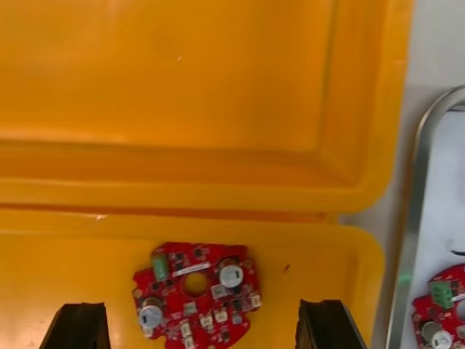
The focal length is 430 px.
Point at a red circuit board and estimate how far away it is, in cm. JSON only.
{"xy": [164, 296], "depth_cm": 30.9}
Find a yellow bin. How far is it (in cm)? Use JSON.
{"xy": [94, 95], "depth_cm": 29.0}
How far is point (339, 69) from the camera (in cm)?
28.8
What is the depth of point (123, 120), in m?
0.295
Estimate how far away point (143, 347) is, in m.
0.324
